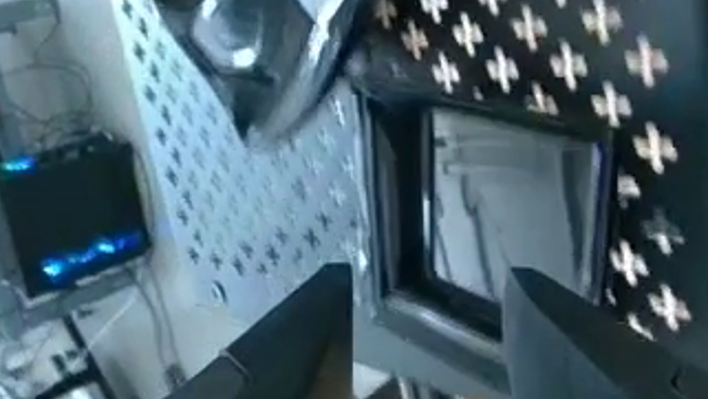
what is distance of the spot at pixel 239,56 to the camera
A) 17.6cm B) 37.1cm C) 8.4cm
A
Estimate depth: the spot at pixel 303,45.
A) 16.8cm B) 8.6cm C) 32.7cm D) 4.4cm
A
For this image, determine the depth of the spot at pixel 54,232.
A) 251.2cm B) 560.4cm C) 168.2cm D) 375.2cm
A
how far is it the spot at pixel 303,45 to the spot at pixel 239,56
1.8cm
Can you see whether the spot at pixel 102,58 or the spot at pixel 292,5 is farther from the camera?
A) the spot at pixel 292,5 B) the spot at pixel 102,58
B
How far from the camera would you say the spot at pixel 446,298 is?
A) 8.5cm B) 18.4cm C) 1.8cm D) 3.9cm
B
